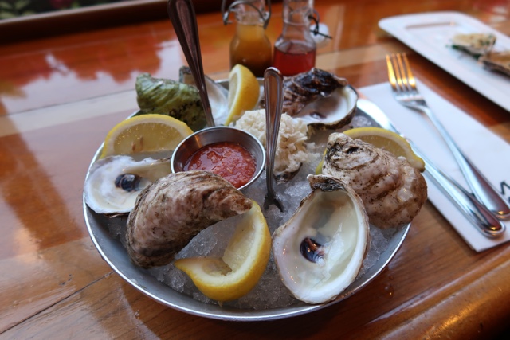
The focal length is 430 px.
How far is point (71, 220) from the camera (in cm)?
34.3
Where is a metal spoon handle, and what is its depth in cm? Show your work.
Location: (272, 118)
Opposite edges: (270, 194), (273, 68)
Size in pixels = sqrt((273 - 270)^2 + (194 - 68)^2) = 126 px
Actual size ≈ 8.2 cm
Distance = focal length * actual size / size in pixels = 430 * 8.2 / 126 = 28.0 cm
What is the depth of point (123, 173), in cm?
32.7
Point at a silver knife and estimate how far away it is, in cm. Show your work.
Location: (444, 181)
Opposite edges: (359, 99), (500, 236)
Size in pixels = sqrt((500 - 359)^2 + (236 - 99)^2) = 197 px
Actual size ≈ 15.5 cm
Distance = focal length * actual size / size in pixels = 430 * 15.5 / 197 = 33.8 cm
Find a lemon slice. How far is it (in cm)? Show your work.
Location: (382, 143)
Opposite edges: (324, 150), (422, 159)
Size in pixels = sqrt((422 - 324)^2 + (159 - 150)^2) = 98 px
Actual size ≈ 7.7 cm
Distance = focal length * actual size / size in pixels = 430 * 7.7 / 98 = 33.8 cm
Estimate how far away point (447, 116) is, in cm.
44.1
